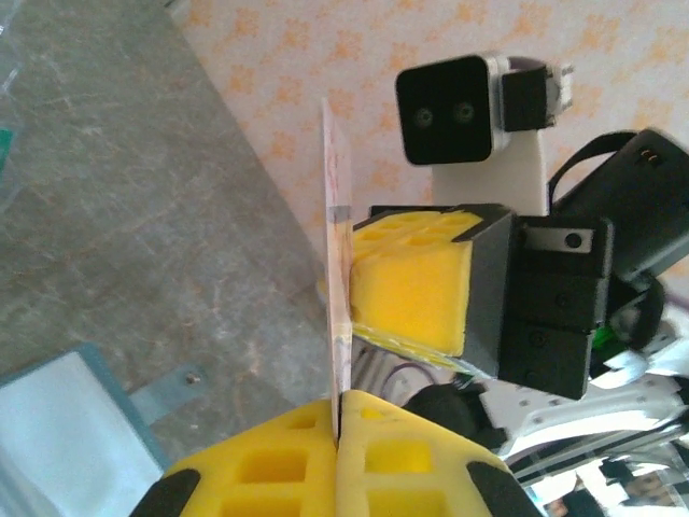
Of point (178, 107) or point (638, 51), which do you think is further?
point (638, 51)

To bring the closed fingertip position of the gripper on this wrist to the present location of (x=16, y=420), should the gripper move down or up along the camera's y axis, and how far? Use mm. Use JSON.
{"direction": "down", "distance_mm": 41}

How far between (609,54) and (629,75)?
42mm

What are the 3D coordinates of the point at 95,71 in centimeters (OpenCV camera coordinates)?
(-24.4, -18.8, 42.0)

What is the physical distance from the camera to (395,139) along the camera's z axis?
0.698 meters

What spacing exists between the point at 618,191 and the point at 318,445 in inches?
8.05

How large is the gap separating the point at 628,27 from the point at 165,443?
0.762 m

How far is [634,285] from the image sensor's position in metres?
0.230

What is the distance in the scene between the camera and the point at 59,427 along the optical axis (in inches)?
8.32

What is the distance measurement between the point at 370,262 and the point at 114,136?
368 millimetres

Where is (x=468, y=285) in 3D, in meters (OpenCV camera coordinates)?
(0.038, 0.008, 0.123)

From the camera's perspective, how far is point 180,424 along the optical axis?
28.5 cm

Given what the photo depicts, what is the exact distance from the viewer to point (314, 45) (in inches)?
27.95

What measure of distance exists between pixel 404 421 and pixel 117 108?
0.453m

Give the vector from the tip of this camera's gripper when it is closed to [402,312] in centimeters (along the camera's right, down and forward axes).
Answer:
(1.6, -2.0, 2.5)

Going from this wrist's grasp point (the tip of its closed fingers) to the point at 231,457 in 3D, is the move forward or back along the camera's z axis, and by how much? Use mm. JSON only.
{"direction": "back", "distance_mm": 28}

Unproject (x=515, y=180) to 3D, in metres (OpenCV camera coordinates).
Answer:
(0.075, -0.034, 0.179)

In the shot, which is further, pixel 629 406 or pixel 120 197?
pixel 629 406

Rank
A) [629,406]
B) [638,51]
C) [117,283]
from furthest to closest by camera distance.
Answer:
[638,51], [629,406], [117,283]

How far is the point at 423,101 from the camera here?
17.6 centimetres

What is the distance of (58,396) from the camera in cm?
21.9

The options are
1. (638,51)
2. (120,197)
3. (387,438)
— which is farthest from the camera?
(638,51)

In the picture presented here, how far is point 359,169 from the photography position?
71.8 centimetres

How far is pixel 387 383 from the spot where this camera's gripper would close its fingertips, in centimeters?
57.6

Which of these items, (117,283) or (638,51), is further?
(638,51)

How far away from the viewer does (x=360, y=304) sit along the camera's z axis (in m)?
0.118

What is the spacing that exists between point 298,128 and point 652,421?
627 mm
